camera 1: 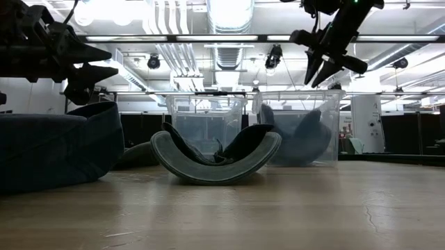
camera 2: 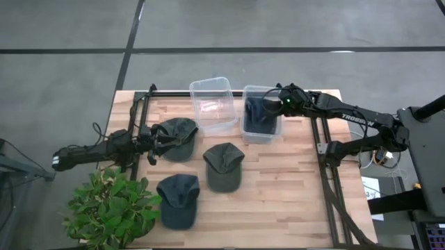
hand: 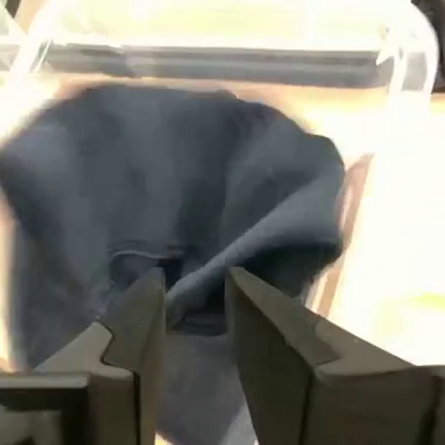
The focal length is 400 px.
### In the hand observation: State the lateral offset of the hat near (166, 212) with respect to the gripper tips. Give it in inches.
0.4 inches left

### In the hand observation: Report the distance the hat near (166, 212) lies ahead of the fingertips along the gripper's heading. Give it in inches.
4.8 inches

